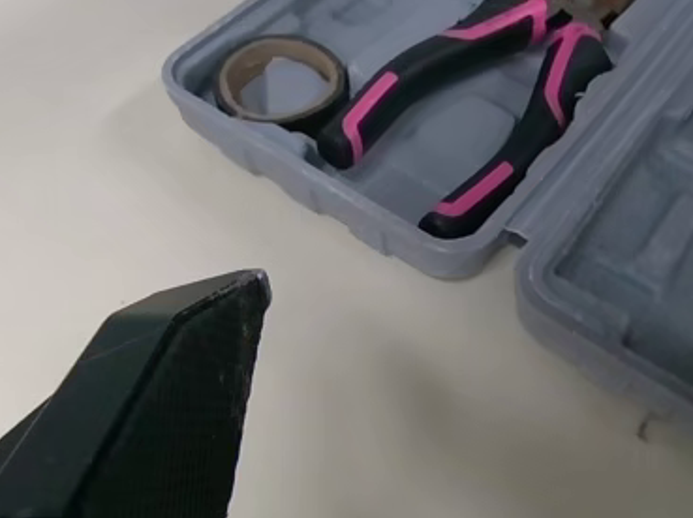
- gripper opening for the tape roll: 4.2 centimeters
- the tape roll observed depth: 24.6 centimeters
